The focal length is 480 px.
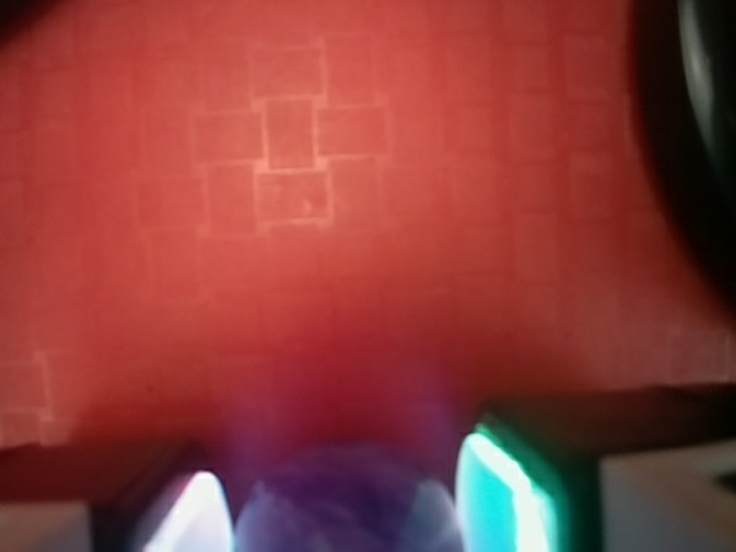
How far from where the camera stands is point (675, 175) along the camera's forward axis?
66mm

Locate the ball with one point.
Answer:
[348, 542]

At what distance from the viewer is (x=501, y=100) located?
0.219 ft

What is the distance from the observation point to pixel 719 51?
0.179 feet

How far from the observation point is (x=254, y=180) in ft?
0.211

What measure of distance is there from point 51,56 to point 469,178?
0.060 metres

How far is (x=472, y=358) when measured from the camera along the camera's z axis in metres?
0.067

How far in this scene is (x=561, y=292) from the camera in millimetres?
68

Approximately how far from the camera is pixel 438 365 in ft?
0.217

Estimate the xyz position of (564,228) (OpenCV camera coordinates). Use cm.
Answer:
(2.7, -0.7, 6.7)

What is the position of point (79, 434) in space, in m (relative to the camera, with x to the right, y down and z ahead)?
(-0.040, 0.022, 0.063)

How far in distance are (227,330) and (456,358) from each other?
3.2 centimetres

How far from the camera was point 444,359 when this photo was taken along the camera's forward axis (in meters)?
0.066
